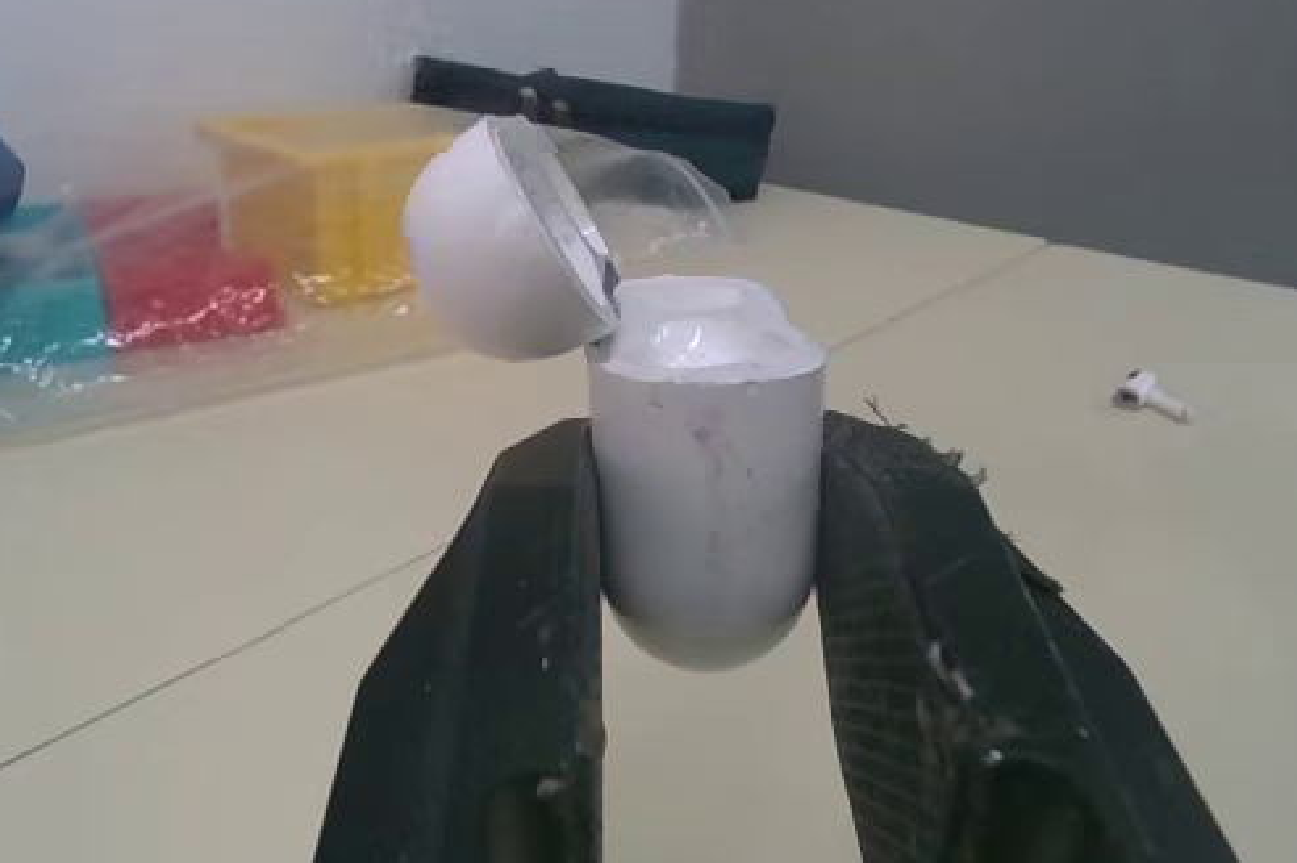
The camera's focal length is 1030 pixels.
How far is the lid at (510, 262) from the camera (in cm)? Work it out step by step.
True size: about 1.9 cm
Edge pixels: (452, 146), (555, 353)
Apparent size = sqrt((555 - 452)^2 + (353 - 146)^2) = 231 px
Distance = focal length * true size / apparent size = 1030 * 1.9 / 231 = 8.5 cm
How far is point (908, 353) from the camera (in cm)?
45.3
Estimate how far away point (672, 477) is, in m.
0.08
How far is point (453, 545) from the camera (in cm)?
7.7
